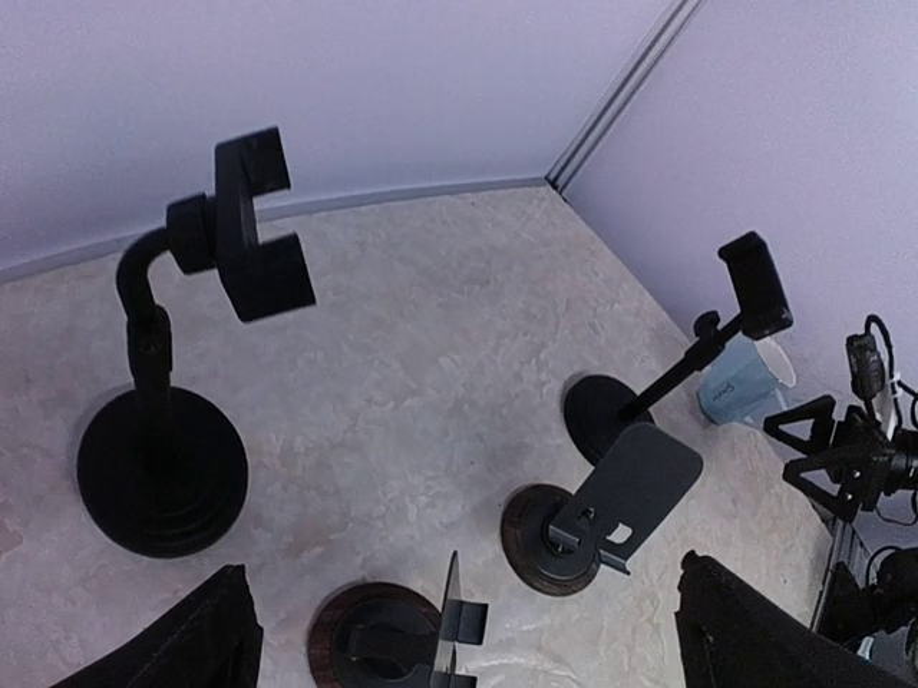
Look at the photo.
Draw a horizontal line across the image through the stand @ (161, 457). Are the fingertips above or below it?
below

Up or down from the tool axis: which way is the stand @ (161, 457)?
down

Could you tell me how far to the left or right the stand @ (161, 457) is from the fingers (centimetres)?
left: 17 centimetres

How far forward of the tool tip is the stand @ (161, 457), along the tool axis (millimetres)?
about 135 millimetres

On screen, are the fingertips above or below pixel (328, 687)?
above

